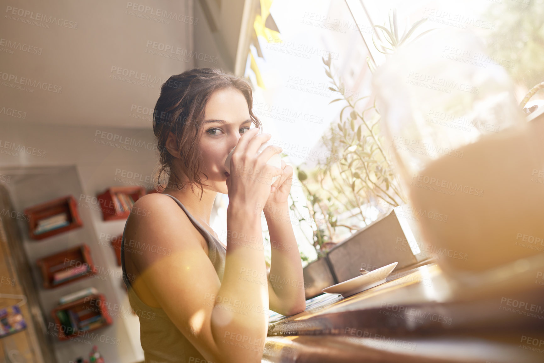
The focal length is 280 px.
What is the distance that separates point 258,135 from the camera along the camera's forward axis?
52cm

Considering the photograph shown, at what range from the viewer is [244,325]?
40 cm

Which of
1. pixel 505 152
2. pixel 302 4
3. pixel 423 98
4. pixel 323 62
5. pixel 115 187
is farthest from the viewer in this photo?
pixel 115 187

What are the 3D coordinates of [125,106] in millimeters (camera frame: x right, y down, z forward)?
(-995, -511, 1880)

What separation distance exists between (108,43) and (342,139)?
1.48 m

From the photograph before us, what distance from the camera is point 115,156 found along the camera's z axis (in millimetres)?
2504

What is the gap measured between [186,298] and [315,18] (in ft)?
3.30

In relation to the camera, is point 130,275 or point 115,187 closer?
point 130,275

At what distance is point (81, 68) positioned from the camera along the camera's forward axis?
5.41 feet

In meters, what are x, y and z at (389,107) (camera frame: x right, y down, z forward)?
(0.12, -0.07, 0.27)

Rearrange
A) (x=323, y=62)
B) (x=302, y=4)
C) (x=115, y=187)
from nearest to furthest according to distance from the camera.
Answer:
1. (x=323, y=62)
2. (x=302, y=4)
3. (x=115, y=187)

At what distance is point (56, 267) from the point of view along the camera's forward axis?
250 centimetres

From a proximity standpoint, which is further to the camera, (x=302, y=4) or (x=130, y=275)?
(x=302, y=4)

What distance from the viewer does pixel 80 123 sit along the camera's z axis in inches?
79.9

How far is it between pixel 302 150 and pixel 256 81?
51 cm

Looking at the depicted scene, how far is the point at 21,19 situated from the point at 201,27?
91 cm

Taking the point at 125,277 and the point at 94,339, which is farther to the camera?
the point at 94,339

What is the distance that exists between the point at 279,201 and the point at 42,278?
2.85m

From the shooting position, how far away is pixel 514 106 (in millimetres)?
226

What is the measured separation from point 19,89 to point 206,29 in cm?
127

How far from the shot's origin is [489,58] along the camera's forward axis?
0.24 m

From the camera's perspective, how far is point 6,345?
2150 mm

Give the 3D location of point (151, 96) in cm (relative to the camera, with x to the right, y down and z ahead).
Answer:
(-81, -57, 185)
